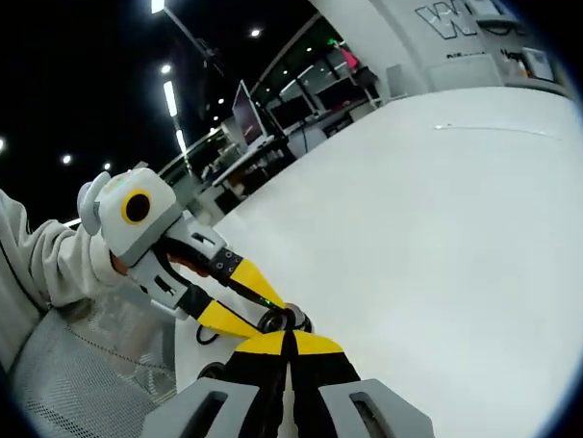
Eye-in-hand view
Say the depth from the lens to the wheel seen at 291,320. 130 mm
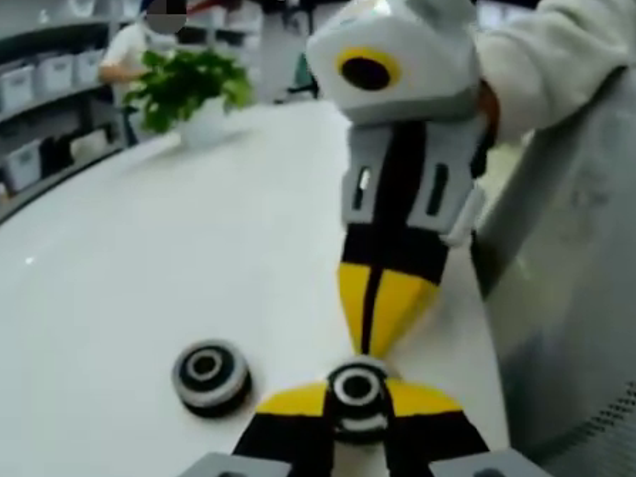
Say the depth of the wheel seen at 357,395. 122 mm
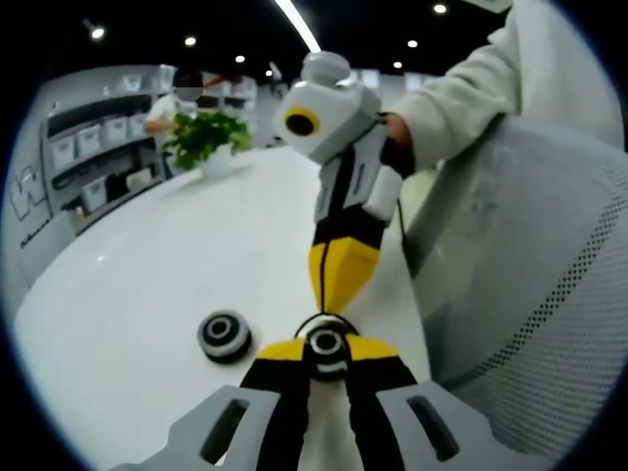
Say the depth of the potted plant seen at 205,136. 600 mm
